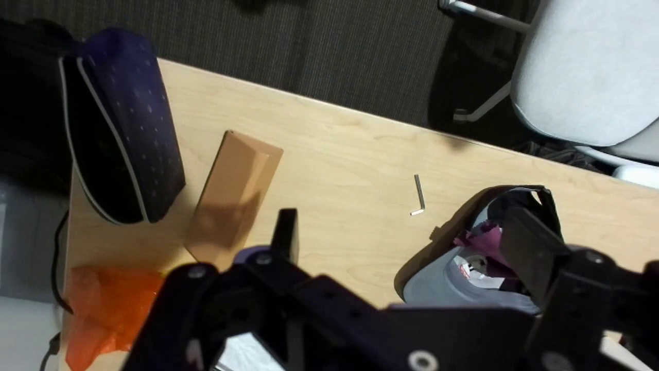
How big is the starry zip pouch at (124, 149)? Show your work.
Real size: about 17.9 cm
Edges: (97, 33), (141, 221)
Apparent size = sqrt((141 - 97)^2 + (221 - 33)^2) = 193 px
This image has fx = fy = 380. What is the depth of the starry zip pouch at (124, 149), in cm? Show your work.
Depth = focal length * real size / apparent size = 380 * 17.9 / 193 = 35.2 cm
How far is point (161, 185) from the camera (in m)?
0.388
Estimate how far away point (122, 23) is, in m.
1.058
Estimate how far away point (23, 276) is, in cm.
102.3
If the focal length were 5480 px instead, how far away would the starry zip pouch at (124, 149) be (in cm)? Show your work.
Depth = focal length * real size / apparent size = 5480 * 17.9 / 193 = 508.2 cm
